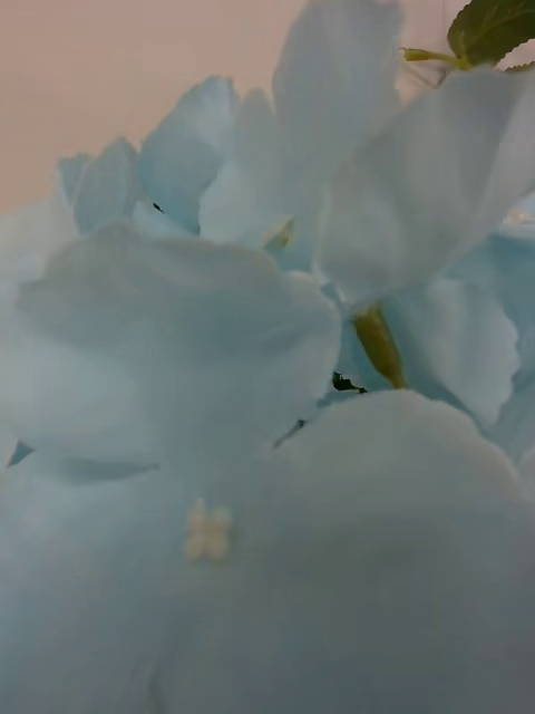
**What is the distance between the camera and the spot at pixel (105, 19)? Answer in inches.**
It's about 6.2 in away.

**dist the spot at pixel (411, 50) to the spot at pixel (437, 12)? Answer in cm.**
Somewhere around 3.7 cm.

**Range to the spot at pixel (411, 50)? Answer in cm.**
The camera is 18.9 cm from the spot at pixel (411, 50).

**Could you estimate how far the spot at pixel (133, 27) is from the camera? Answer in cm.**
16.0 cm.

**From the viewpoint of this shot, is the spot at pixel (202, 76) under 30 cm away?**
Yes

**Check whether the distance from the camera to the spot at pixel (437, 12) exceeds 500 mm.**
No

